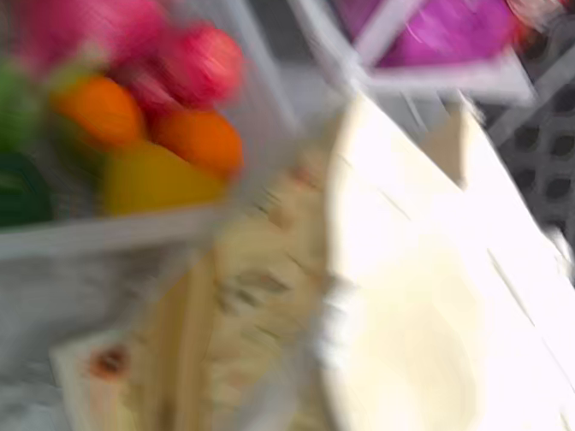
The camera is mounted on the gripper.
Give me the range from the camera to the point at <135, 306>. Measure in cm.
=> Depth: 46.8 cm.
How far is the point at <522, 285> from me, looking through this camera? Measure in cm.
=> Roughly 20.4 cm.
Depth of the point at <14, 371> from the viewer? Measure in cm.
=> Depth: 41.5 cm.
